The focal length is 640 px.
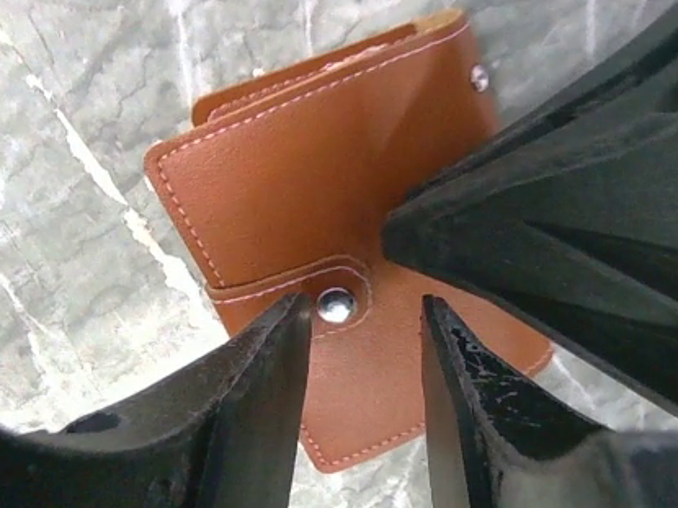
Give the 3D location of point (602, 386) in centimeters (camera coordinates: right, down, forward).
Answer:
(9.1, 4.6, 21.6)

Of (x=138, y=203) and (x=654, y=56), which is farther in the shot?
(x=138, y=203)

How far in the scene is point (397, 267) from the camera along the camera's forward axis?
162mm

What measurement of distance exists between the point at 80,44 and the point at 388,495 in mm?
127

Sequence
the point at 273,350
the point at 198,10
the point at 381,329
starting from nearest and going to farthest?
1. the point at 273,350
2. the point at 198,10
3. the point at 381,329

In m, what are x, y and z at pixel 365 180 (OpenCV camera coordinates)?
(0.006, -0.018, 0.153)

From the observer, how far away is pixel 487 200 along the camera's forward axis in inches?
4.96

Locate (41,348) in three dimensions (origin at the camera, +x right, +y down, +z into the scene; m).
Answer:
(-0.073, 0.023, 0.165)

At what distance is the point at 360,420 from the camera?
0.177 m

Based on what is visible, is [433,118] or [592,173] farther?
[433,118]

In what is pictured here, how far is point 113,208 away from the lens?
0.155 meters

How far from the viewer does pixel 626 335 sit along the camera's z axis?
0.418 ft

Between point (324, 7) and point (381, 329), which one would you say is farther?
point (381, 329)

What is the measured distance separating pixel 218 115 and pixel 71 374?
78 millimetres

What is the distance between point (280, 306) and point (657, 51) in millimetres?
87

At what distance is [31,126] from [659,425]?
8.85 inches

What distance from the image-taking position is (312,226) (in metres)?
0.155

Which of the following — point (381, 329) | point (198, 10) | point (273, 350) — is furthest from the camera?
point (381, 329)

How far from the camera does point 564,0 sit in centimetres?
16.0

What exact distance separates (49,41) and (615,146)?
0.116 metres

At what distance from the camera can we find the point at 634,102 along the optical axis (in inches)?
3.91

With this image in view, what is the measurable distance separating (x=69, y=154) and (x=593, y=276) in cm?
11.8

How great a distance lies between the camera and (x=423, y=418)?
7.8 centimetres
